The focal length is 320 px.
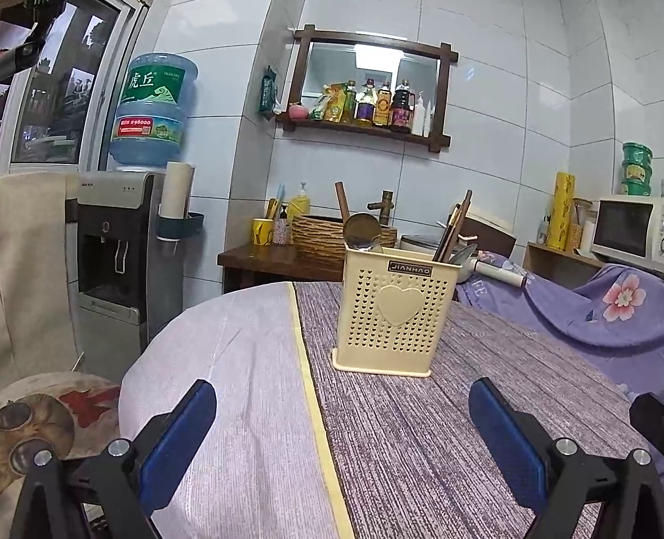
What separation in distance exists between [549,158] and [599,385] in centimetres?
136.0

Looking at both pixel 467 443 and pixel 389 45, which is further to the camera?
pixel 389 45

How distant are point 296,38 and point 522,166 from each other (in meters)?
1.28

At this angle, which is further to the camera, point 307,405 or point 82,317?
point 82,317

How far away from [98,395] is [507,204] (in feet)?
5.42

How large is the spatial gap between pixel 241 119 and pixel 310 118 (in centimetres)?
38.5

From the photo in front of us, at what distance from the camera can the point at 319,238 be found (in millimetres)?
1031

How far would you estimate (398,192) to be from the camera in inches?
54.60

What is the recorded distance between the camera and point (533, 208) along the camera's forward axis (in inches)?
52.47

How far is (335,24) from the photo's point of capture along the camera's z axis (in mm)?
1239

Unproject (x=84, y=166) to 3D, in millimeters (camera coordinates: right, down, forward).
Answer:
(-901, -391, 837)

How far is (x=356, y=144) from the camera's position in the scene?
1.36 m

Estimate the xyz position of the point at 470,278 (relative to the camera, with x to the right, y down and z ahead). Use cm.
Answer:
(47.0, 2.5, 100.4)

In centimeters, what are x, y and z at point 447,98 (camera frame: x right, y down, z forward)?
(53.7, -82.4, 127.4)

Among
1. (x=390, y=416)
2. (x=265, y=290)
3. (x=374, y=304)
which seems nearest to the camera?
(x=390, y=416)

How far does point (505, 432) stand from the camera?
7.6 centimetres

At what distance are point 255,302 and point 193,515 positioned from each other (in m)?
0.45

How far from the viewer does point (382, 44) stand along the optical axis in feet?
3.94

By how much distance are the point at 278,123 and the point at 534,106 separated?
1.31m

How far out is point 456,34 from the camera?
1.19 meters

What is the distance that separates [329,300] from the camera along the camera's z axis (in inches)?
25.91

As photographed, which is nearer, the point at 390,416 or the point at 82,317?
the point at 390,416

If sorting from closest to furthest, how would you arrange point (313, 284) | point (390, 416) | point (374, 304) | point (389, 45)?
point (390, 416), point (374, 304), point (313, 284), point (389, 45)
